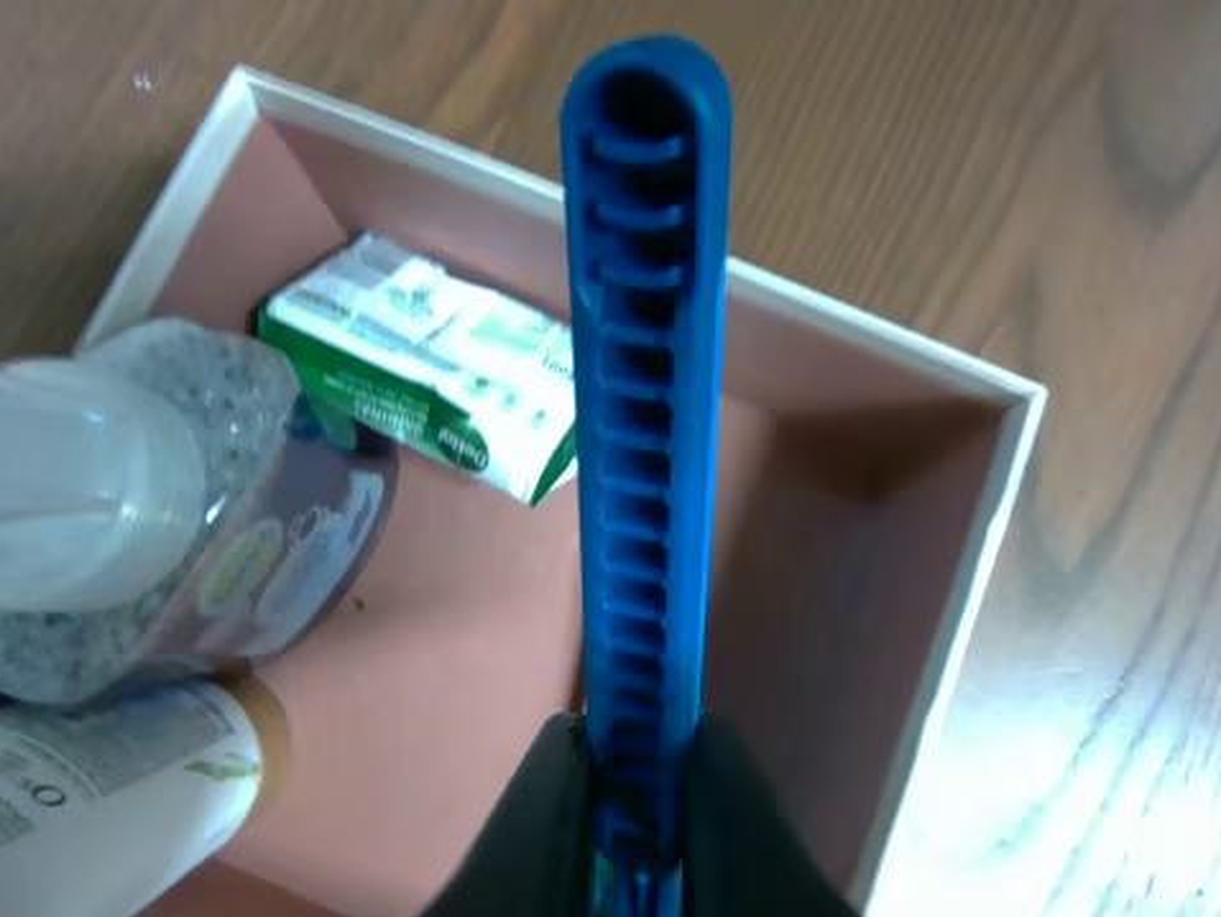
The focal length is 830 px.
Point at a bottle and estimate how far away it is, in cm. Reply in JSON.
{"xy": [128, 499], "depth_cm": 13.7}
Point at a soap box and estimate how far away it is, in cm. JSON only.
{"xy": [422, 356], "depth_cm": 21.8}
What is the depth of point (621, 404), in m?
0.07
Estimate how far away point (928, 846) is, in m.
0.25
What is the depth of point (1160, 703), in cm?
25.5
